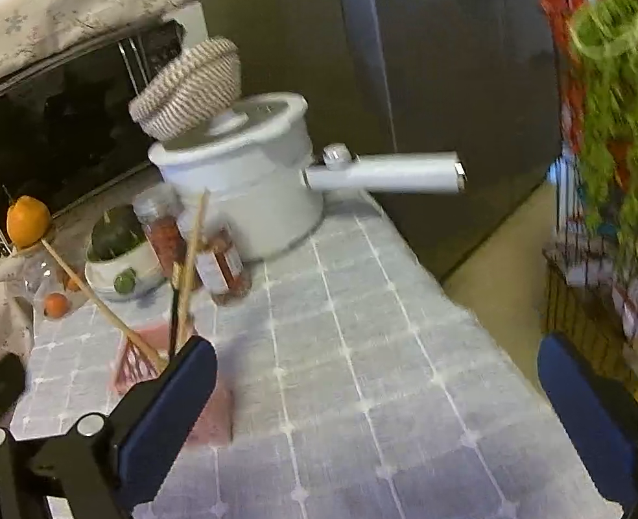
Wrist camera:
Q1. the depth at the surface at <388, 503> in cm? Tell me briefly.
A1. Approximately 26.0 cm.

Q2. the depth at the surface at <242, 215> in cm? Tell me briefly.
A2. Approximately 50.3 cm.

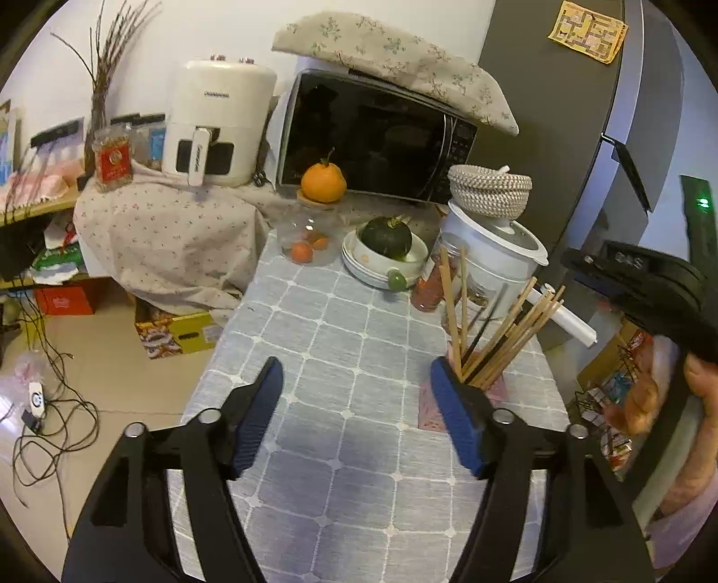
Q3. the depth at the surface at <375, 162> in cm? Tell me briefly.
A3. Approximately 55.7 cm.

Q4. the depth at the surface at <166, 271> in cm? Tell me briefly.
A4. Approximately 52.2 cm.

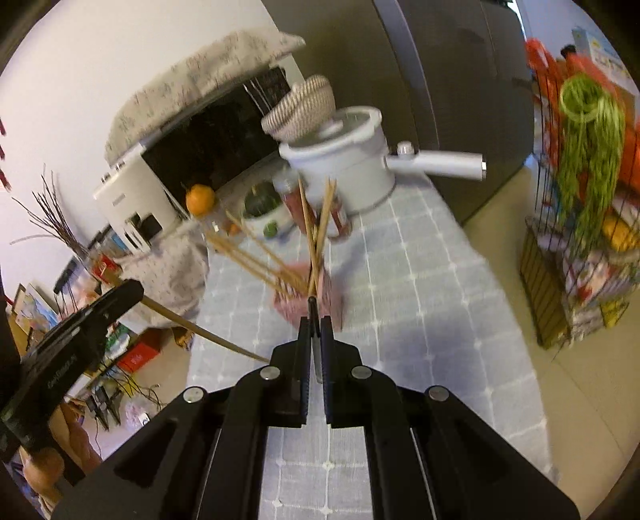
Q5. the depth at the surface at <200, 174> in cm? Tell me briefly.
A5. Approximately 60.1 cm.

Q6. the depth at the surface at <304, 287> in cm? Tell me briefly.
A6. Approximately 37.9 cm.

